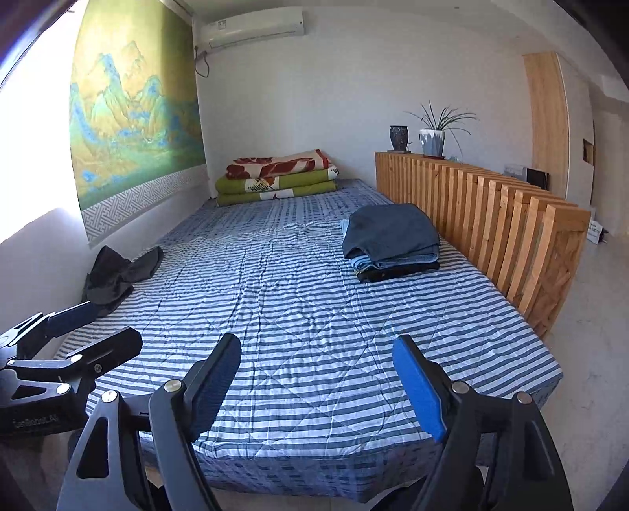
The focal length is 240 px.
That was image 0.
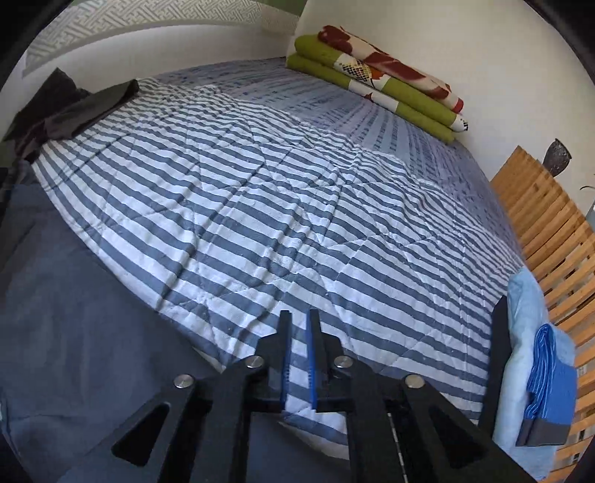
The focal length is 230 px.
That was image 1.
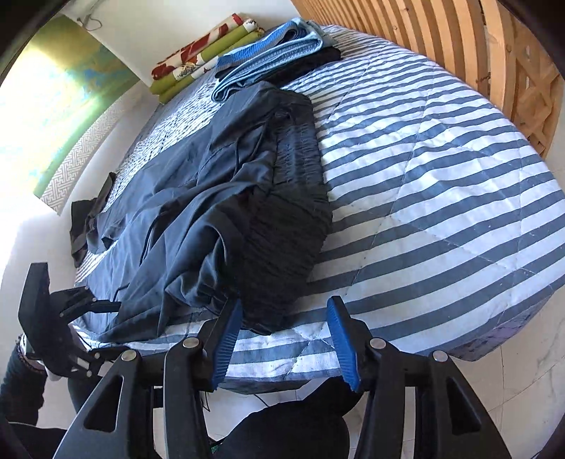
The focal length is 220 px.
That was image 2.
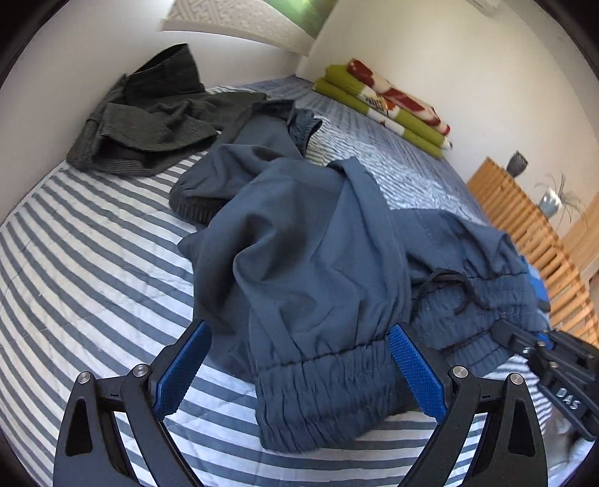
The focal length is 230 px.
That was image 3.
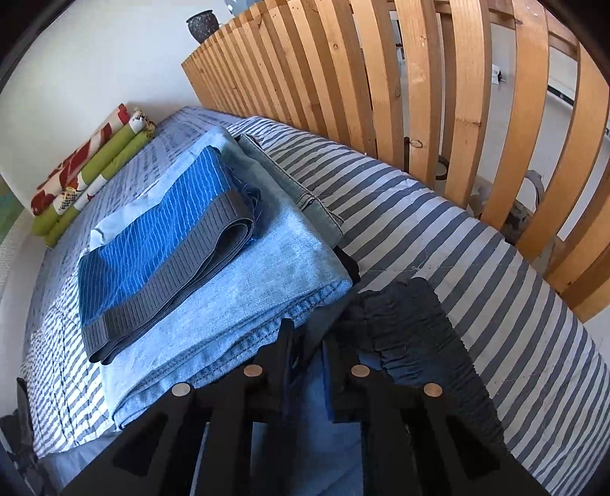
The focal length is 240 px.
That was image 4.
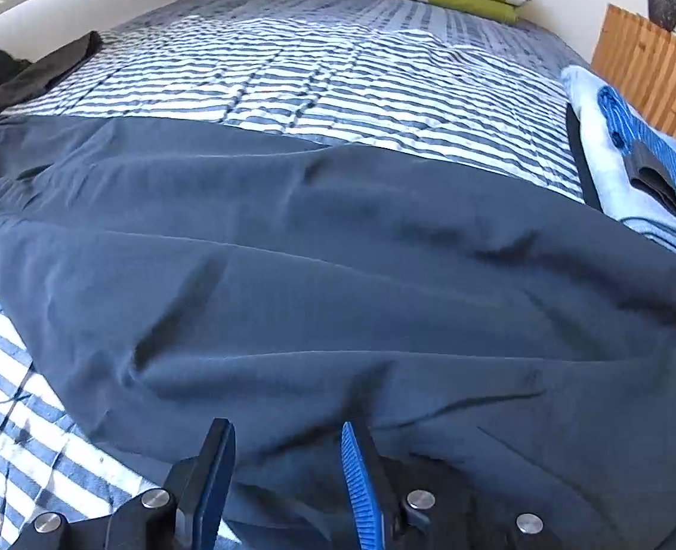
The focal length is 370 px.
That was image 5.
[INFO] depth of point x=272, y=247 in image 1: 20 cm
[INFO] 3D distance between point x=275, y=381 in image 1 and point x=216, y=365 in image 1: 8 cm
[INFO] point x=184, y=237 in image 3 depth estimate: 21 cm
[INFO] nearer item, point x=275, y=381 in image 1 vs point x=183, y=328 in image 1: Point x=275, y=381 in image 1
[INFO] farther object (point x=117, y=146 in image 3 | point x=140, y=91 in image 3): Point x=140, y=91 in image 3
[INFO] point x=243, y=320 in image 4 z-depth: 12 cm
